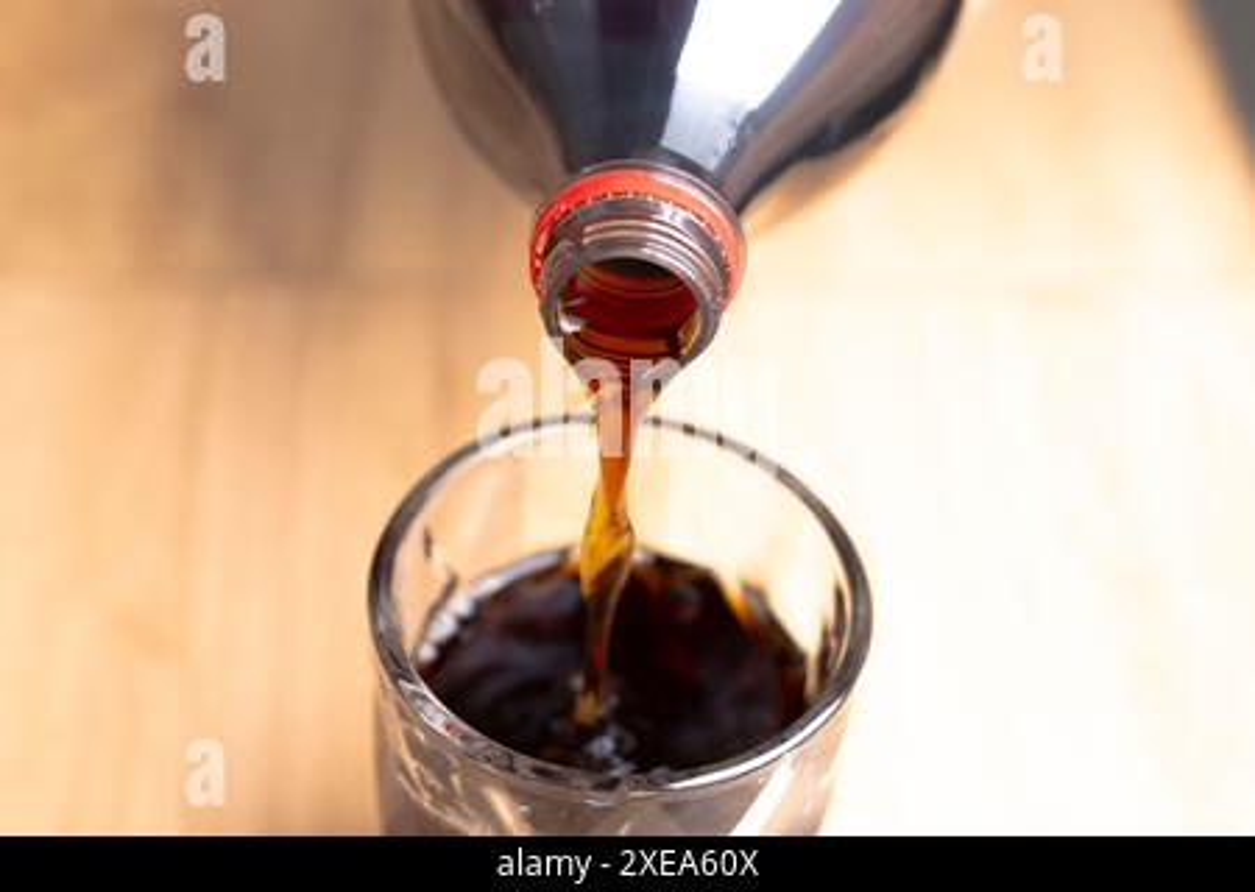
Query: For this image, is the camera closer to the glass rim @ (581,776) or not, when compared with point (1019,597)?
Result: yes
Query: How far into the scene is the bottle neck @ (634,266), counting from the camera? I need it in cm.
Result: 40.5
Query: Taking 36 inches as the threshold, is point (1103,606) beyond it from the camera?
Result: no
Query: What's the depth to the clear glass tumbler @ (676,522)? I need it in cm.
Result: 45.6
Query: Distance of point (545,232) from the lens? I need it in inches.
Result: 15.4
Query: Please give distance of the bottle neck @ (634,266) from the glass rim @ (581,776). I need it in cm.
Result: 7.6
